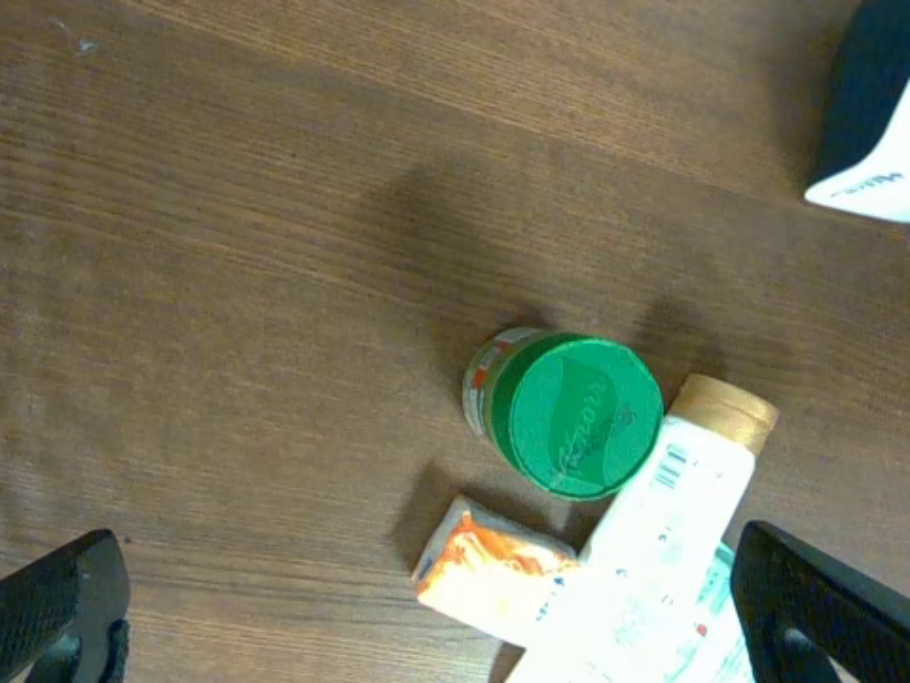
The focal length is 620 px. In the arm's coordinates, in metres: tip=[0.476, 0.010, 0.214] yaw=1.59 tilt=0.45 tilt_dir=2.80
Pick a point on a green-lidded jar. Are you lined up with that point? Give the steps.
Green-lidded jar: at (560, 389)
Where the gripper would land: (357, 393)
Offset right in the picture ≈ 0.074 m
Offset up in the picture ≈ 0.011 m
Picture right, in the arm's axes = (cos(yaw), sin(yaw)) = (cos(1.59), sin(1.59)) = (-0.019, 1.000)
Picture up, in the arm's axes = (-sin(yaw), cos(yaw)) = (-1.000, -0.019)
Move = offset right · picture right + offset up · picture up = 0.074 · (-0.019, 1.000) + 0.011 · (-1.000, -0.019) = (-0.012, 0.074) m
Goal = tip + move = (0.476, 0.010) + (-0.012, 0.074) = (0.464, 0.084) m
Length of the move = √((-0.012)² + 0.074²) = 0.075 m
Lined up (within 0.02 m)? 0.075 ≥ 0.02, so no
